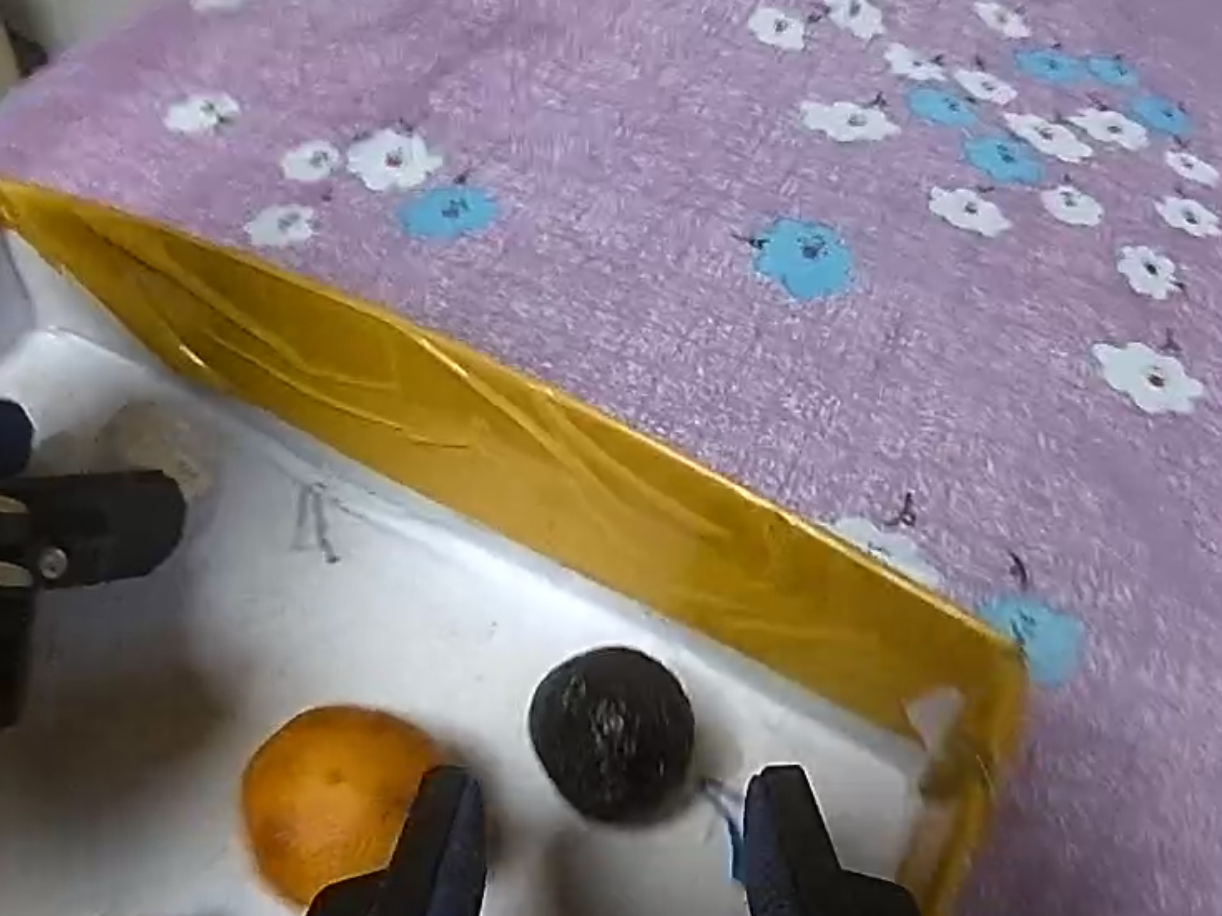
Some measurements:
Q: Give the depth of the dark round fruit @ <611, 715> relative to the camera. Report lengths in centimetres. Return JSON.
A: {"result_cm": 14}
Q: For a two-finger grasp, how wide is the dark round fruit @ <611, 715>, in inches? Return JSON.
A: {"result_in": 1}
